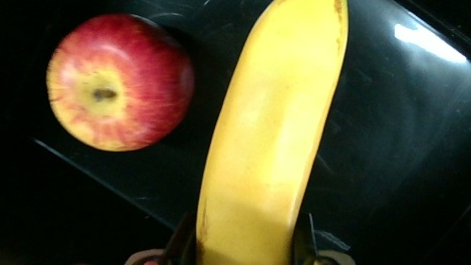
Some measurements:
I'd like to know the width of the apple. (Unit: m) Digits only.
0.071
When you look at this photo, can you tell me which of the two, the banana or the apple, is positioned farther away from the camera that took it?
apple
